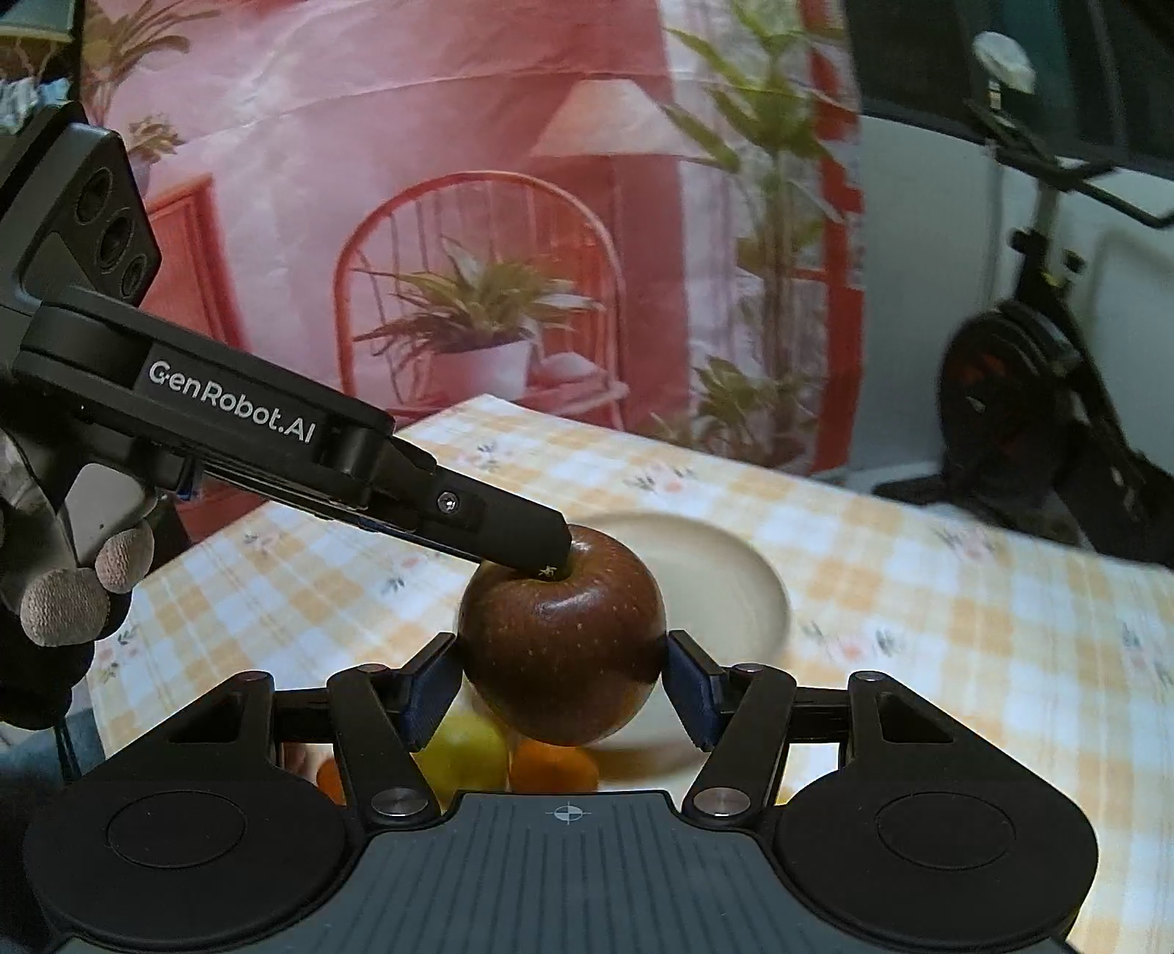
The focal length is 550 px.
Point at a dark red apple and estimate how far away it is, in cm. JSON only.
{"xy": [564, 657], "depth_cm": 12.4}
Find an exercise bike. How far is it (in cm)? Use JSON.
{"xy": [1029, 419], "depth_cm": 87.3}
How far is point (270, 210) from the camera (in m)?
0.56
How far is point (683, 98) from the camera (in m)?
0.63
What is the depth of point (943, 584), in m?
0.32
